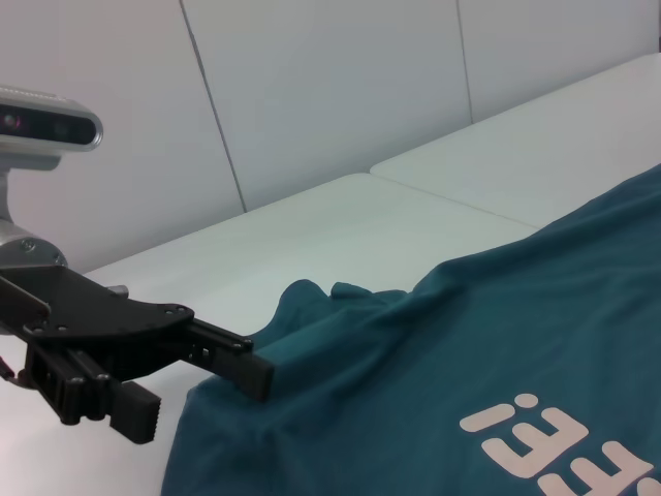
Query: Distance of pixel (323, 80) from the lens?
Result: 87.0 centimeters
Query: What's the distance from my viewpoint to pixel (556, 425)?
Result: 36.2 centimeters
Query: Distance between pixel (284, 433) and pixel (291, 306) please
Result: 15.8 centimeters
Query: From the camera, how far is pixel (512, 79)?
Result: 100.5 centimeters
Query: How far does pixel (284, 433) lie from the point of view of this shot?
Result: 39.2 centimeters
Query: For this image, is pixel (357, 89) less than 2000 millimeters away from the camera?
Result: yep
